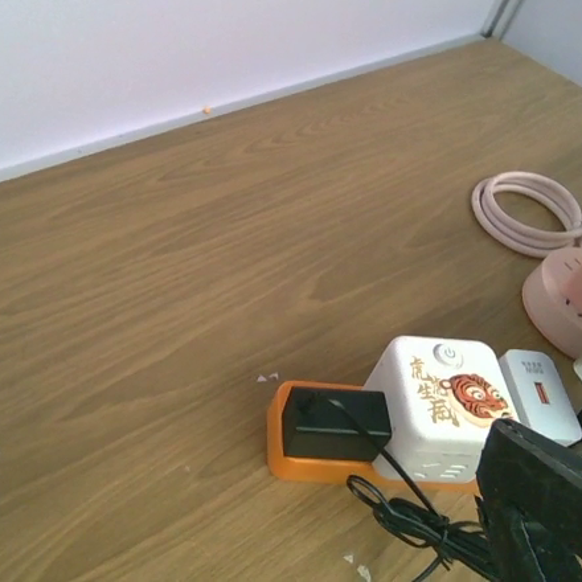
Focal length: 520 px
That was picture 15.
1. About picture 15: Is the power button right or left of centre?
right
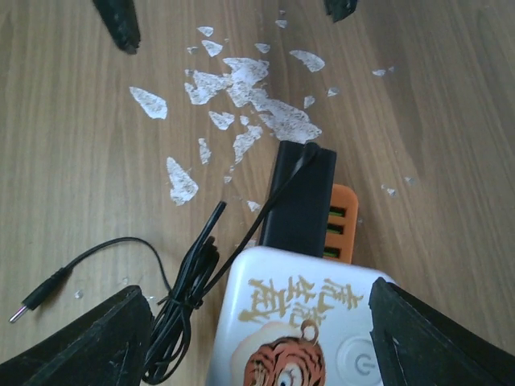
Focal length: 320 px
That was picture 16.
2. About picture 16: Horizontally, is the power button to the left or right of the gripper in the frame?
right
